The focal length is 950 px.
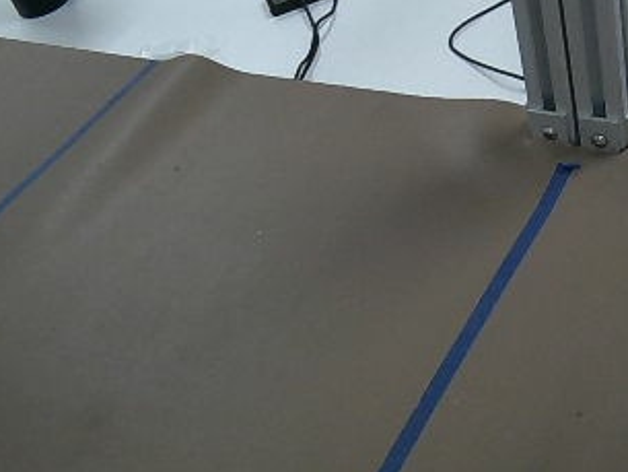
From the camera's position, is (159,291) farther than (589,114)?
Yes

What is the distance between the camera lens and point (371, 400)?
1.622 feet

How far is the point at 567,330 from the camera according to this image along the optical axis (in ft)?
1.602

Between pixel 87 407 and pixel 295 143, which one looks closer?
pixel 87 407

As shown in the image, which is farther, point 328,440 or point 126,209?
point 126,209

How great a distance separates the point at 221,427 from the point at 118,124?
0.335 meters

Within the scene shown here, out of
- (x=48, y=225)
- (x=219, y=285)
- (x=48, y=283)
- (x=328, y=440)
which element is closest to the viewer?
(x=328, y=440)

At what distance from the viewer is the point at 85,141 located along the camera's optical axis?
0.765 metres

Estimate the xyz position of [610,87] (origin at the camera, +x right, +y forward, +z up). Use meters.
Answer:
(0.172, 0.541, 0.086)

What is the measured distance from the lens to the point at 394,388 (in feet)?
1.626

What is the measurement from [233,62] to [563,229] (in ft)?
1.788

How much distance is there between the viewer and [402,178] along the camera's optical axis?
61.6 centimetres

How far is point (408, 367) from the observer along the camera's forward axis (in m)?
0.503

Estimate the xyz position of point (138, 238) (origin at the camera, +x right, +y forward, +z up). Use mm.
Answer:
(-118, 654, -1)

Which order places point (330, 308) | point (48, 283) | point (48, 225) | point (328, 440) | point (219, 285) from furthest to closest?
point (48, 225) > point (48, 283) > point (219, 285) > point (330, 308) > point (328, 440)

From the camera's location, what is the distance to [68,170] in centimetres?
74.2

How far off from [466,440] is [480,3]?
1.981 feet

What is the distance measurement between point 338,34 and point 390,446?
606 millimetres

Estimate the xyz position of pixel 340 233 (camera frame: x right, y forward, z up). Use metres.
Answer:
(0.017, 0.596, 0.001)

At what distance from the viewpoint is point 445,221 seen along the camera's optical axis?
575 mm

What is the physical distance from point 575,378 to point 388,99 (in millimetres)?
288

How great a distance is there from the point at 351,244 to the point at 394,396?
0.125m

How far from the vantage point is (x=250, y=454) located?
19.47 inches
